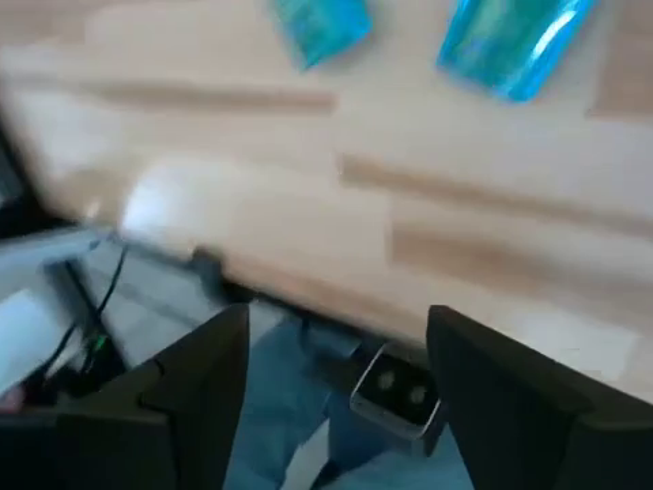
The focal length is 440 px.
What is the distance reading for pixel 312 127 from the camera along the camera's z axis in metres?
0.215

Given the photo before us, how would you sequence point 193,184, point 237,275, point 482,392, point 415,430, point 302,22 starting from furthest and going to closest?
1. point 237,275
2. point 193,184
3. point 415,430
4. point 302,22
5. point 482,392

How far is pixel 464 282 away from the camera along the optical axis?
0.218m

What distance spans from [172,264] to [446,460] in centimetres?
25.6

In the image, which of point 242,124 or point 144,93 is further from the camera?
point 144,93

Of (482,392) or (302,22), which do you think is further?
(302,22)

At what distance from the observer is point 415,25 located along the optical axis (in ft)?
0.540

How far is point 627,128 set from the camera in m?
0.149

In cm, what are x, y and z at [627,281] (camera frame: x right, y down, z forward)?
(11.5, 1.4, 17.6)

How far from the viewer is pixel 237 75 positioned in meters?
0.222

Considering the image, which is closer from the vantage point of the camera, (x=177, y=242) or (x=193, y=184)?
(x=193, y=184)

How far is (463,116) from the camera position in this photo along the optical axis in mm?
174

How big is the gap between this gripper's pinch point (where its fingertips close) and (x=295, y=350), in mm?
200

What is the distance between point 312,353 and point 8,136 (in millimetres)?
375

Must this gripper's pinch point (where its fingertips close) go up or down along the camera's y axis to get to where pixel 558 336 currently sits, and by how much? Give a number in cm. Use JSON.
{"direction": "down", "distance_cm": 2.3}

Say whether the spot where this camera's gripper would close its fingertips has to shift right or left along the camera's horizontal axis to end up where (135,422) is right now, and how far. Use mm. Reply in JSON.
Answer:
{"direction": "left", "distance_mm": 25}

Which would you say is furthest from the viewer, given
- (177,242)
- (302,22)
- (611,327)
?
(177,242)

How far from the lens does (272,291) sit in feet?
1.026

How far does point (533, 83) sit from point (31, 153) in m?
0.440

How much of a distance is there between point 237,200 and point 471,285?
147mm

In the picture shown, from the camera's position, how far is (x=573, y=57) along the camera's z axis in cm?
14.6

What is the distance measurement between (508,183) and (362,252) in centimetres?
8.8

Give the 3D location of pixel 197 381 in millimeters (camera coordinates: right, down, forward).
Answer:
(-20, 21, 67)

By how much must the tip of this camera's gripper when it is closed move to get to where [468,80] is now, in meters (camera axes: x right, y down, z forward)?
(0.049, -0.079, 0.056)

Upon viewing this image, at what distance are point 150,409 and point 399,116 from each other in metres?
0.160

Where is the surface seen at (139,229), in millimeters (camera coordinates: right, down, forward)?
(-162, -13, 371)

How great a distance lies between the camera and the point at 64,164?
0.382 m
